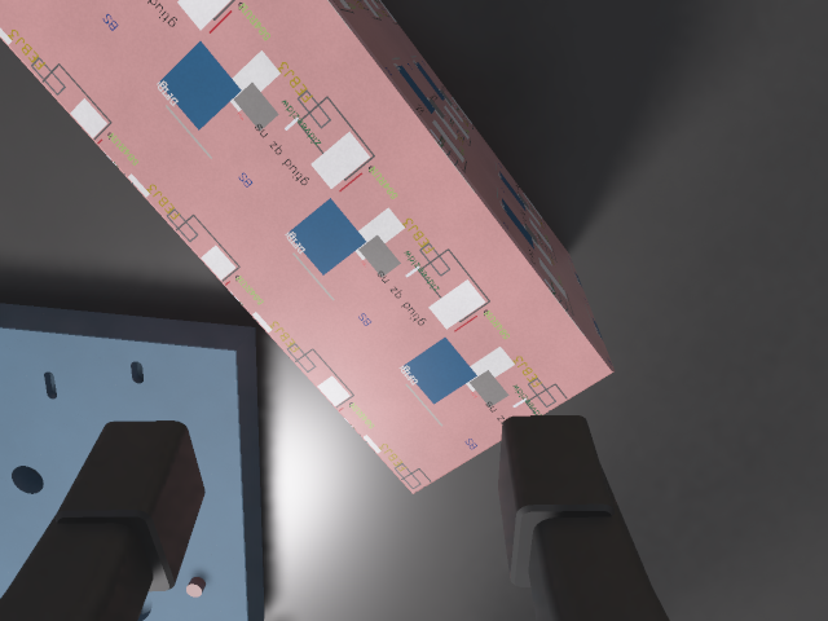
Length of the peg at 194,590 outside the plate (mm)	6
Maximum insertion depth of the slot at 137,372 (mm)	6
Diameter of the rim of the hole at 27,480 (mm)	19
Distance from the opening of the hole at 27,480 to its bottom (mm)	15
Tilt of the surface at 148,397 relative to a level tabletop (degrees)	0
